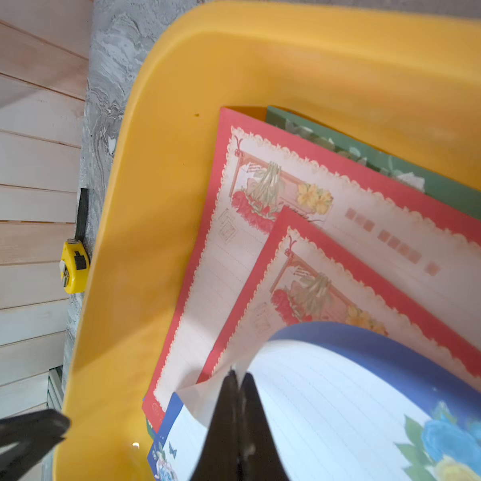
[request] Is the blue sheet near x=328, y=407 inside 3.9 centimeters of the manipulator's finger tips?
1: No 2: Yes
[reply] 1
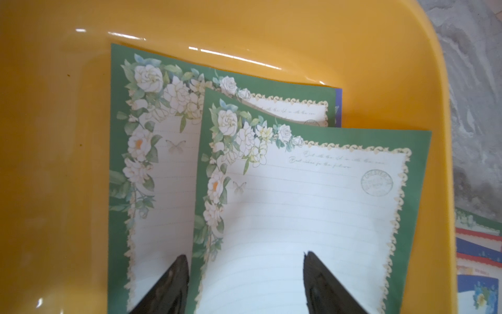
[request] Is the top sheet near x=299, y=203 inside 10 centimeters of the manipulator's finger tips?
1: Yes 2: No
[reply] 1
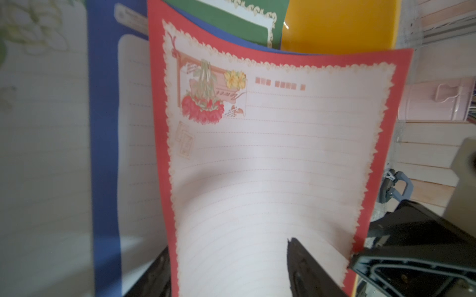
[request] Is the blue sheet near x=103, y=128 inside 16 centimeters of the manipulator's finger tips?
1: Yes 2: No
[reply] 1
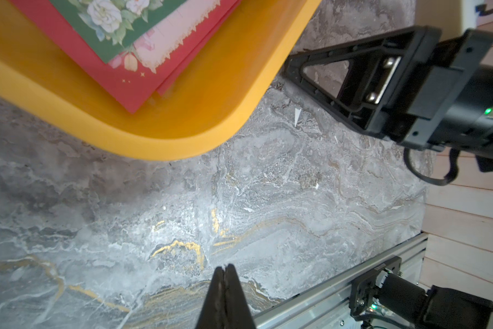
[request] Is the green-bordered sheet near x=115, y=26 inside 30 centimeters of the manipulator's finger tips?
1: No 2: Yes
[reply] 2
